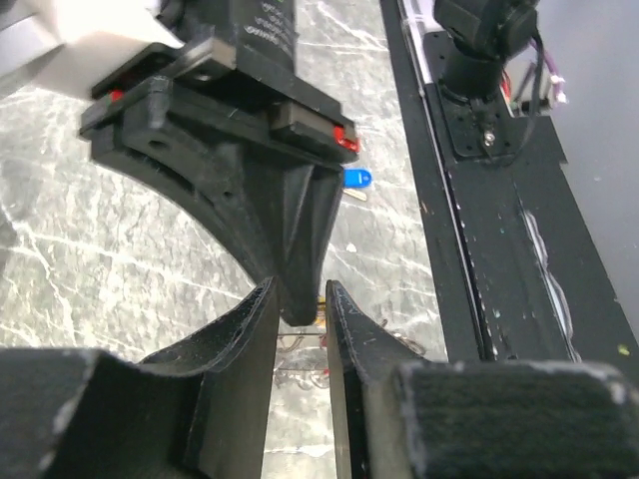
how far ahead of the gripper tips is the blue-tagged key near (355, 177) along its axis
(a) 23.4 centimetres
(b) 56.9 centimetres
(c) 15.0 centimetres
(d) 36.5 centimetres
a
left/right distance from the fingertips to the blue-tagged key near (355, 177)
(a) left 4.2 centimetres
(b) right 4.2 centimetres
b
